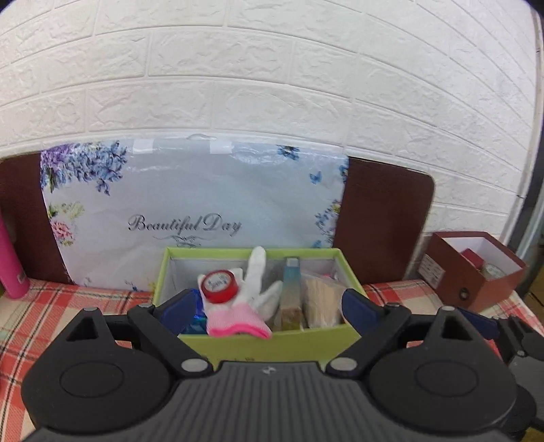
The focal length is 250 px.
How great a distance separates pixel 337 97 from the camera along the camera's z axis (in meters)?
0.330

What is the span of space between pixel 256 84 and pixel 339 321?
339 millimetres

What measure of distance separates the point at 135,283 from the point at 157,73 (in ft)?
1.122

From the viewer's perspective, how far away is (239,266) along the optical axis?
0.396 metres

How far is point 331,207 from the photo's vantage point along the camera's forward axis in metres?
0.391

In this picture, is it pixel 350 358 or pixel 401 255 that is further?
pixel 401 255

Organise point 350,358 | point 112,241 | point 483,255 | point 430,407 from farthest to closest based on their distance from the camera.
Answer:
point 483,255, point 112,241, point 350,358, point 430,407

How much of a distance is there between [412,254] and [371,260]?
0.111 metres

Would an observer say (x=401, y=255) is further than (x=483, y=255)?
No

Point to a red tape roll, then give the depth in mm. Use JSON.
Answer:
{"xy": [219, 286], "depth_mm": 315}

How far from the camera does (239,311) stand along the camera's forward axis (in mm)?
276

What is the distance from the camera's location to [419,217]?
43.6 cm

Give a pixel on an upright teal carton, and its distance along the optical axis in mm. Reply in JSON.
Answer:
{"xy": [291, 292], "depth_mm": 315}

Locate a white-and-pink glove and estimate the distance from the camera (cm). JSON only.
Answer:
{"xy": [245, 306], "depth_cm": 28.8}

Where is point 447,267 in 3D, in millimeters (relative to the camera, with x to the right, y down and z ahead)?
(376, 79, 430)

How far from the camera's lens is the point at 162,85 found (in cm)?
28.2

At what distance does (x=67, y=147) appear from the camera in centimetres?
27.5

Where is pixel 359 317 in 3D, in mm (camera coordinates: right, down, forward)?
(45, 43, 114)

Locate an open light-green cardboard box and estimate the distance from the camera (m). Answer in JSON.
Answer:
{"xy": [272, 343], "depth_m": 0.266}

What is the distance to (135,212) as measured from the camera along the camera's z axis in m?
0.336

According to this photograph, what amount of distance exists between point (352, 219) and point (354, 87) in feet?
0.709
